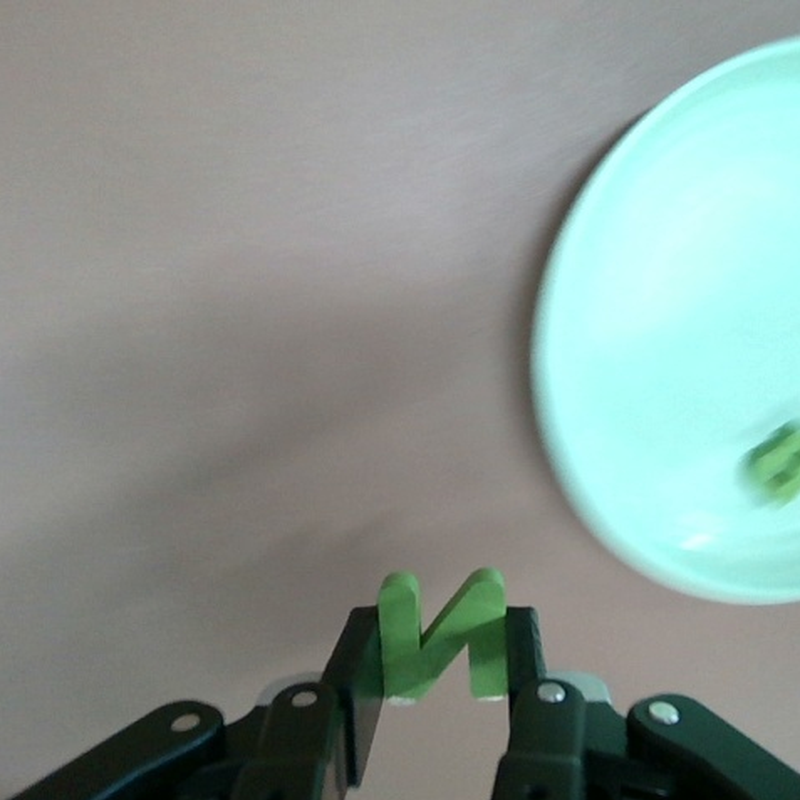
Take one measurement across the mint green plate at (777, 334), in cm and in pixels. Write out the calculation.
Real span: about 19.6 cm
Edges: (775, 44), (775, 601)
Apparent span = 601 - 44 = 557 px
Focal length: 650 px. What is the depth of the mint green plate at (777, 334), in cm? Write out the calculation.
Distance = focal length * real span / apparent span = 650 * 19.6 / 557 = 22.9 cm
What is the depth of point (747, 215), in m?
0.237
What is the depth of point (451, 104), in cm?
21.7
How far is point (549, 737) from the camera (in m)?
0.103
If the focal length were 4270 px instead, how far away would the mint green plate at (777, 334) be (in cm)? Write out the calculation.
Distance = focal length * real span / apparent span = 4270 * 19.6 / 557 = 150.3 cm
